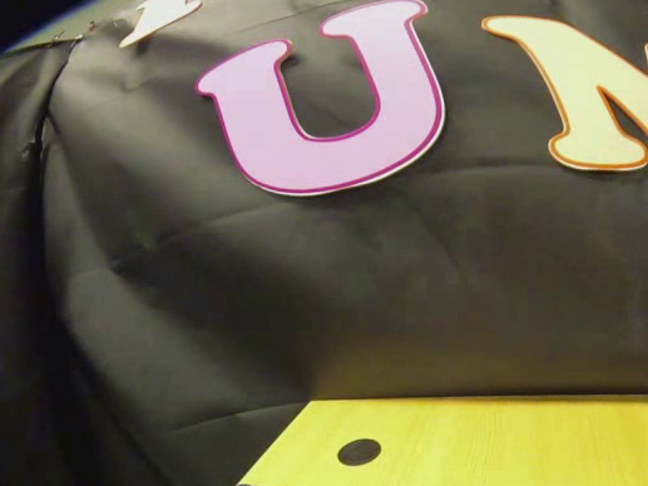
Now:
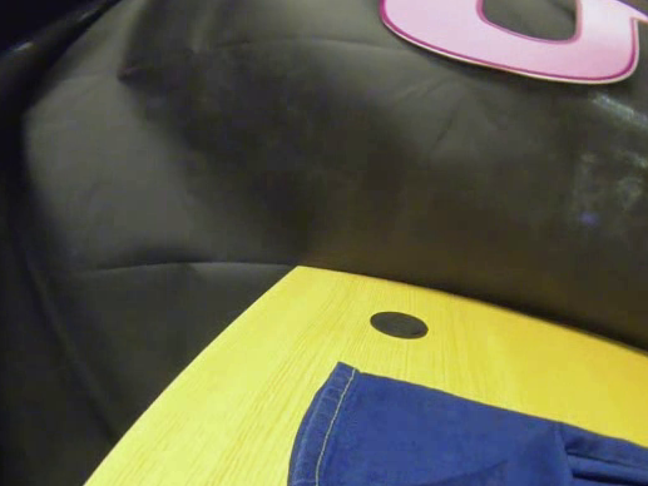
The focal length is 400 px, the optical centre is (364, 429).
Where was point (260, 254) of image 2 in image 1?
[281, 398]
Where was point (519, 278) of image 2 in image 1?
[477, 370]
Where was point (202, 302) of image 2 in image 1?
[254, 440]
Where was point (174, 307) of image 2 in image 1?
[236, 446]
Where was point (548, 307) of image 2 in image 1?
[515, 385]
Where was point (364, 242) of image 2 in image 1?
[346, 376]
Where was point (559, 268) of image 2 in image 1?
[506, 351]
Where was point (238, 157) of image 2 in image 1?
[232, 331]
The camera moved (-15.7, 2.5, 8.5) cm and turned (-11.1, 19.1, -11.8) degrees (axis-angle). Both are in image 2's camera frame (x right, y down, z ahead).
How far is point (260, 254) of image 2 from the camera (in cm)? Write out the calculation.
Same point in image 1: (281, 398)
Lens distortion: too large to triangulate
Estimated depth ≈ 38.6 cm
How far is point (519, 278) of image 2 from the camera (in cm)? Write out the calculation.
Same point in image 1: (477, 370)
Lens distortion: too large to triangulate
Estimated depth ≈ 36.9 cm
